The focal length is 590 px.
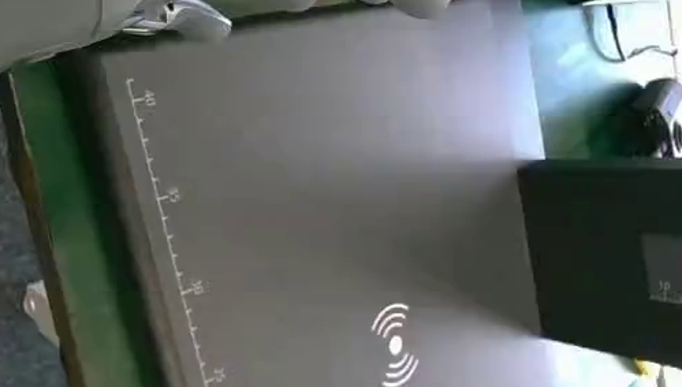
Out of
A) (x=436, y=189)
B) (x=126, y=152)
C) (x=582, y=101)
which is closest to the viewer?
(x=126, y=152)

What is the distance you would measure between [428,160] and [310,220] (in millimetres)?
114

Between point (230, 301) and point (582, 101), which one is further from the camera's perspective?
point (582, 101)

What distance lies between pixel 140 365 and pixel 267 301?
7.6 centimetres

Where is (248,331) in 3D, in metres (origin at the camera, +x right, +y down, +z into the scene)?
(-0.051, 0.076, 0.323)

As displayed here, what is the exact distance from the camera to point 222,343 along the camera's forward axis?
313 mm

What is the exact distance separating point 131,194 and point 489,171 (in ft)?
0.95

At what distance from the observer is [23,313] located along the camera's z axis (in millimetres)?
930

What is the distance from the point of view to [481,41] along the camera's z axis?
467 millimetres

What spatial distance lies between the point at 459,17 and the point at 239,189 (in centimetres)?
23.7

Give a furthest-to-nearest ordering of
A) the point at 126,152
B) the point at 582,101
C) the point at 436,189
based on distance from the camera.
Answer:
the point at 582,101
the point at 436,189
the point at 126,152

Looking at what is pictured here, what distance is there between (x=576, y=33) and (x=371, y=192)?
372 mm

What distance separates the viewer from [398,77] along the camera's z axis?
40.4cm

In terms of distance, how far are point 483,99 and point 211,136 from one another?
0.802 ft

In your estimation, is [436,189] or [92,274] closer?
[92,274]

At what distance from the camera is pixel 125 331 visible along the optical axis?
30.9 cm

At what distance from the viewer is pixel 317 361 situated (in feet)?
1.17

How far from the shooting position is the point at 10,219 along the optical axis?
36.20 inches

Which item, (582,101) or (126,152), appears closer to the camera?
(126,152)

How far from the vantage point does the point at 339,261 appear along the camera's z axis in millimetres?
367

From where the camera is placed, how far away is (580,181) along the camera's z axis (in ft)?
1.52

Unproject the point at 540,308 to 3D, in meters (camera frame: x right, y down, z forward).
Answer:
(0.169, 0.098, 0.514)

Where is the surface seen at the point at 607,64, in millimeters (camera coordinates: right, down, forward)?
(301, -146, 672)
